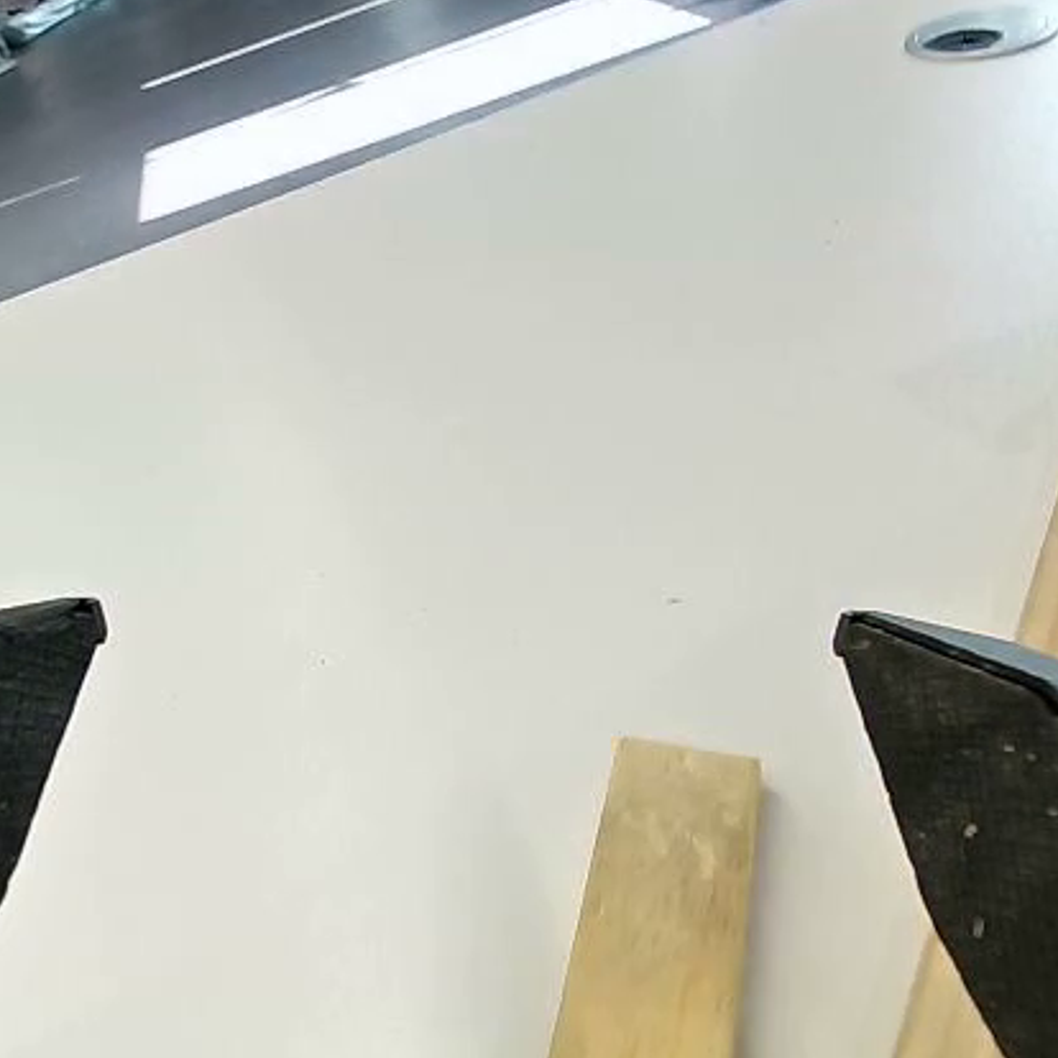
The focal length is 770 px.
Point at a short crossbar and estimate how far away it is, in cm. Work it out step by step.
Pixel: (655, 941)
Endpoints: (576, 927), (746, 948)
Size in the image = √((746 − 576)² + (948 − 927)²) = 171 px
Actual size ≈ 2.6 cm
Depth = focal length × actual size ÷ size in the image = 770 × 2.6 ÷ 171 = 11.7 cm
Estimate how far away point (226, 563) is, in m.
0.223
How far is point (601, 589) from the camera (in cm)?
18.2
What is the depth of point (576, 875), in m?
0.139
